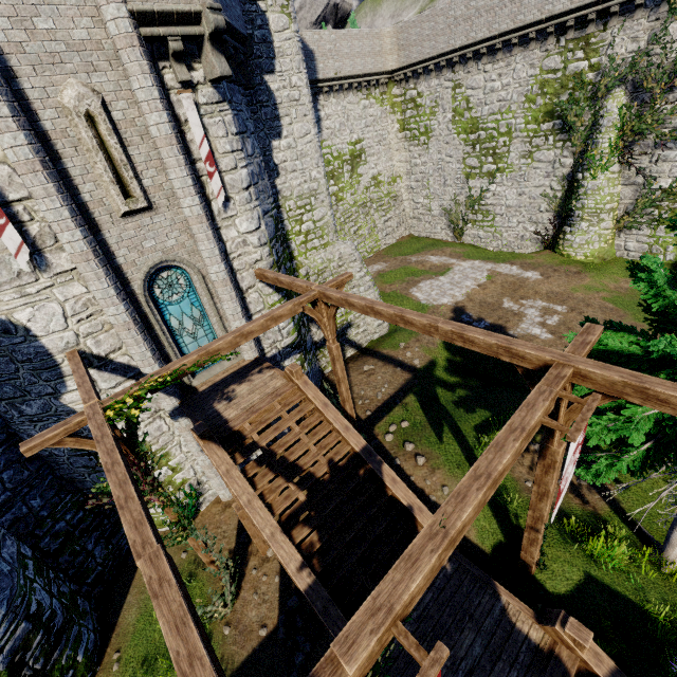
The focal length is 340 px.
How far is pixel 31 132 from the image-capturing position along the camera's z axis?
7.01 meters

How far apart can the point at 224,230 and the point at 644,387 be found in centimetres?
1062

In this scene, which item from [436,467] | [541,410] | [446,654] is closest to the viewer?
[446,654]

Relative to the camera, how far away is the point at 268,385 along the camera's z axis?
10562 mm

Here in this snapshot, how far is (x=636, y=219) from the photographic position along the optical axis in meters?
20.6

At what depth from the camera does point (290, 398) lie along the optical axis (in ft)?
32.8

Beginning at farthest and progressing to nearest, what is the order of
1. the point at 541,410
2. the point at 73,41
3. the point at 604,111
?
the point at 604,111 > the point at 73,41 > the point at 541,410

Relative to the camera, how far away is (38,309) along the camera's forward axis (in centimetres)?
821

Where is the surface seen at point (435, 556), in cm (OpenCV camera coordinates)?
(92, 208, 322)

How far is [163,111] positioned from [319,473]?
32.2ft

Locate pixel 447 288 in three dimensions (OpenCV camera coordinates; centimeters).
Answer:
(741, -340, 2291)

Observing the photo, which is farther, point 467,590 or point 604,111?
point 604,111

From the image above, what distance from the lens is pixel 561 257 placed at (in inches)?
926

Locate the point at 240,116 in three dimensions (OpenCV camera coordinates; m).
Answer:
(-3.13, -7.08, 10.82)

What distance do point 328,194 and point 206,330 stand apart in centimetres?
987

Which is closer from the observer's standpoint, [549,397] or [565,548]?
[549,397]

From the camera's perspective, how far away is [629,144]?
19.5 metres

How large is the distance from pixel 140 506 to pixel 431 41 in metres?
31.7

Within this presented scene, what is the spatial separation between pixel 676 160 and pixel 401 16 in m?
56.0

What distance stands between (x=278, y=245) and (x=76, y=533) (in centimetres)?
1196

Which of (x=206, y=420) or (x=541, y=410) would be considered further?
(x=206, y=420)

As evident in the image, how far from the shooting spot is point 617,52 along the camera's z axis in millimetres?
17953

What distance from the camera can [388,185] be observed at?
3105cm
